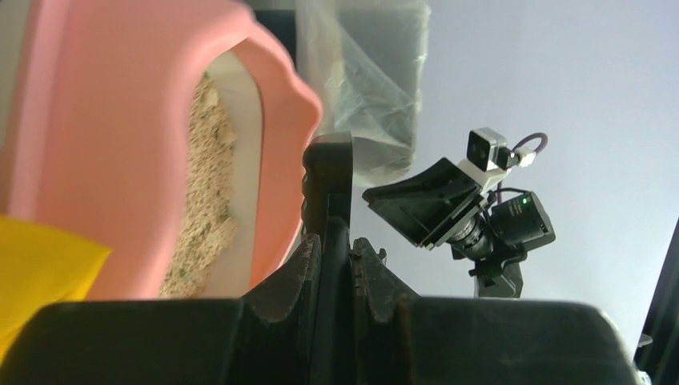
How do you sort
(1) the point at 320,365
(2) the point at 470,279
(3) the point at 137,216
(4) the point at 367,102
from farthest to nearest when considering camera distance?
(2) the point at 470,279, (4) the point at 367,102, (3) the point at 137,216, (1) the point at 320,365

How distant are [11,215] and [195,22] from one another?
126 millimetres

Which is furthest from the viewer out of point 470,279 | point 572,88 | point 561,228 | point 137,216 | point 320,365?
point 470,279

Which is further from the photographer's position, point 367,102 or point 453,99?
point 453,99

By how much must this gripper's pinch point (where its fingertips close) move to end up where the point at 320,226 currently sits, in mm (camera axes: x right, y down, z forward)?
(-7, -2, 28)

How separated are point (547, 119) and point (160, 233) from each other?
903 millimetres

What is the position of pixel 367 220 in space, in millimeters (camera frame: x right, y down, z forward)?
(82, 75, 998)

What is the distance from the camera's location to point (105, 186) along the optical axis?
0.168m

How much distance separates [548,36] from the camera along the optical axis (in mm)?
772

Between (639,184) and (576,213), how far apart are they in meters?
0.150

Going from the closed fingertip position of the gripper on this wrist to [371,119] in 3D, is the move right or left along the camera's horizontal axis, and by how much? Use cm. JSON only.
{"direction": "right", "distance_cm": 4.0}

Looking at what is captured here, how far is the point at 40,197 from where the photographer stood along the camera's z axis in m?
0.166

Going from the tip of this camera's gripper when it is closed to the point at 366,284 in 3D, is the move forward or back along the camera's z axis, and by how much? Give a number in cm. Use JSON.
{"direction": "back", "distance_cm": 6.3}

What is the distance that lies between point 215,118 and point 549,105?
0.775 meters

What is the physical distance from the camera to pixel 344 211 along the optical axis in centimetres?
17.3

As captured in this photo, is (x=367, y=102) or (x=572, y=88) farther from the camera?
(x=572, y=88)

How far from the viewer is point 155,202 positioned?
169mm

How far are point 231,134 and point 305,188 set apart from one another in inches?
10.60

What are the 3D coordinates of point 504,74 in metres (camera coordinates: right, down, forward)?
(0.390, -0.283, 0.813)

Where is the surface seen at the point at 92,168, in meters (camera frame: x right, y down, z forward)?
(-0.122, -0.013, 0.169)

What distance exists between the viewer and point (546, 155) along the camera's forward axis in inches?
33.50

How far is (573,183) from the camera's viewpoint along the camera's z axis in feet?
2.817

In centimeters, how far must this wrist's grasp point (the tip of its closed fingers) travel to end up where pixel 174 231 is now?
8.5

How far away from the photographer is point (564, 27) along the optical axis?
0.762 m

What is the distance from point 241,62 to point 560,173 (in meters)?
0.828

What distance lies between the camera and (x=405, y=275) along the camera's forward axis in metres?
1.025

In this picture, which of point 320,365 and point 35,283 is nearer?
point 320,365
